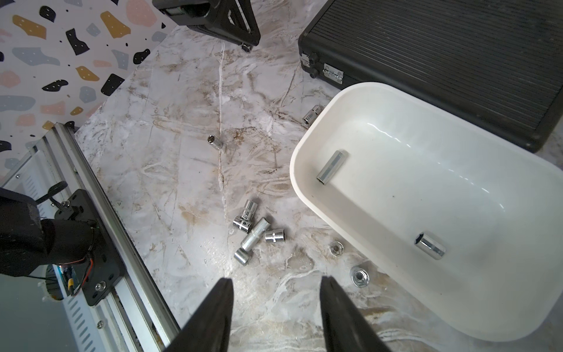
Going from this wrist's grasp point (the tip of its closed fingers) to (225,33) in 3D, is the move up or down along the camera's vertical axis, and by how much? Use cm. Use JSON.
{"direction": "up", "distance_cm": 19.4}

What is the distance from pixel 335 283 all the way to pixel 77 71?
2.137 ft

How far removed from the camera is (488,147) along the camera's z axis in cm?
20.0

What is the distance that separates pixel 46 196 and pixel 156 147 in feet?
0.662

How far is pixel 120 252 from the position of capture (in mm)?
332

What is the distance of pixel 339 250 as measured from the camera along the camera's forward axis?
24.9 centimetres

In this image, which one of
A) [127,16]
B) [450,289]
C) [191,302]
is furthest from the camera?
[127,16]

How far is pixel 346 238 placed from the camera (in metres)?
0.197

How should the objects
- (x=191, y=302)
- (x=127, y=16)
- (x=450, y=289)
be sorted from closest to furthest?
(x=450, y=289), (x=191, y=302), (x=127, y=16)

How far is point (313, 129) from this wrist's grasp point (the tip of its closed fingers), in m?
0.180

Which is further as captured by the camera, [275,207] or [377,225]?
[275,207]

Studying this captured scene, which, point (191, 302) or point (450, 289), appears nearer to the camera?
point (450, 289)

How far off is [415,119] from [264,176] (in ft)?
0.687

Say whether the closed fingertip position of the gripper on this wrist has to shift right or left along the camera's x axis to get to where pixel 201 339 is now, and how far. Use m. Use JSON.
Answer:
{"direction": "left", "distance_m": 0.024}

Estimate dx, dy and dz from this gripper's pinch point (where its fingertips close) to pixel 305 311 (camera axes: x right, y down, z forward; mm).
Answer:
(34, 109, 152)

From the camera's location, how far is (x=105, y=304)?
12.19 inches

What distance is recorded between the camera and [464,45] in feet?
0.749

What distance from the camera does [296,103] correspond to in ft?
1.089

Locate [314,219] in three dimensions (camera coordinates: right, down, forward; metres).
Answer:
(0.051, 0.058, 0.275)

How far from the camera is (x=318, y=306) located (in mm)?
245

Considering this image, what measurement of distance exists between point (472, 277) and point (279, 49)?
1.367 ft

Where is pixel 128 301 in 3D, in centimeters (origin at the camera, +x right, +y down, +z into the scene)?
(-23.1, 18.3, 30.5)

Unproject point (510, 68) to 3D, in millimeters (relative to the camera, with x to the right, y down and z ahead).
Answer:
(248, -106, 210)

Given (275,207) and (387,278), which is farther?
(275,207)

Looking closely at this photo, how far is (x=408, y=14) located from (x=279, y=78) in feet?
0.643

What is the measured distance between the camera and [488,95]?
0.679ft
